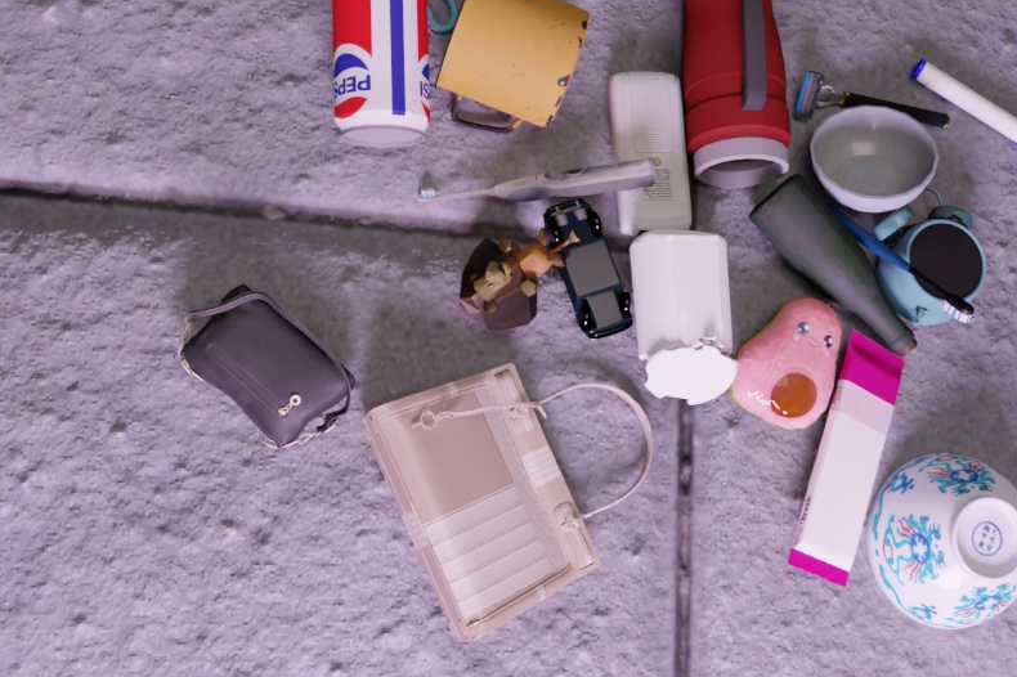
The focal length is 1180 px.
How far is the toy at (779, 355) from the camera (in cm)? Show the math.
Edge pixels: (792, 300), (791, 430)
Real size: about 10.4 cm
Apparent size = sqrt((792 - 791)^2 + (430 - 300)^2) = 130 px
Distance = focal length * real size / apparent size = 1180 * 10.4 / 130 = 94.4 cm
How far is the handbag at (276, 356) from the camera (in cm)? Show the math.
Edge pixels: (192, 311), (326, 431)
Real size: about 12.8 cm
Apparent size = sqrt((326 - 192)^2 + (431 - 311)^2) = 180 px
Distance = focal length * real size / apparent size = 1180 * 12.8 / 180 = 83.9 cm
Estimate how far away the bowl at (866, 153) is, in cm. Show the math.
Edge pixels: (810, 159), (938, 159)
Real size: about 10.8 cm
Apparent size = 938 - 810 = 128 px
Distance = focal length * real size / apparent size = 1180 * 10.8 / 128 = 99.6 cm
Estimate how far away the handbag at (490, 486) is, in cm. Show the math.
Edge pixels: (405, 528), (650, 423)
Real size: about 19.9 cm
Apparent size = sqrt((650 - 405)^2 + (528 - 423)^2) = 267 px
Distance = focal length * real size / apparent size = 1180 * 19.9 / 267 = 87.9 cm
